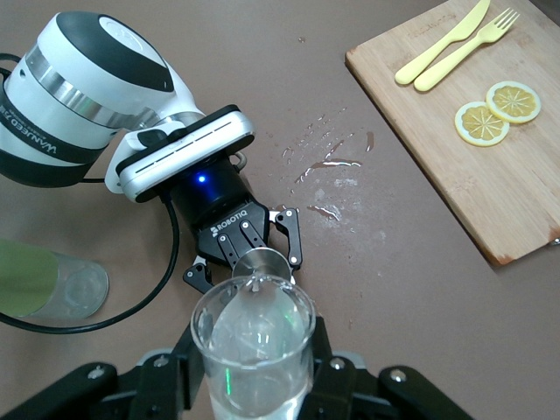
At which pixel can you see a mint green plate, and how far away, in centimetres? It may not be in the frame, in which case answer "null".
null
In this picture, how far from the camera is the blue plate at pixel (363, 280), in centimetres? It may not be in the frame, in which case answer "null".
null
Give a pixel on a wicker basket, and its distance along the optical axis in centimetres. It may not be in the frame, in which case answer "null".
null
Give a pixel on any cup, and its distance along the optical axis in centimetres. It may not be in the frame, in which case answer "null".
(254, 346), 15.0 cm
